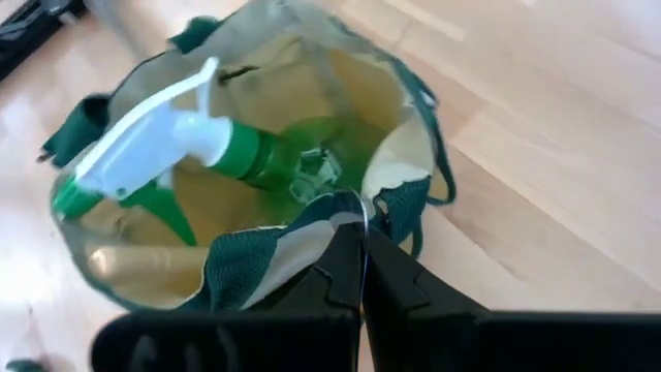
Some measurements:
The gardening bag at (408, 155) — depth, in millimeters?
139 millimeters.
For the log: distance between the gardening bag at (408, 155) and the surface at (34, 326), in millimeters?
388 millimeters.
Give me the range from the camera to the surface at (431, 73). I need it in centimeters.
28.8 centimeters.
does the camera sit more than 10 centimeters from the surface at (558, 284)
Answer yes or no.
Yes.
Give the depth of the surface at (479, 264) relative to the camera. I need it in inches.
9.0 inches.
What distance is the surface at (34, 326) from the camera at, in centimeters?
31.6 centimeters.
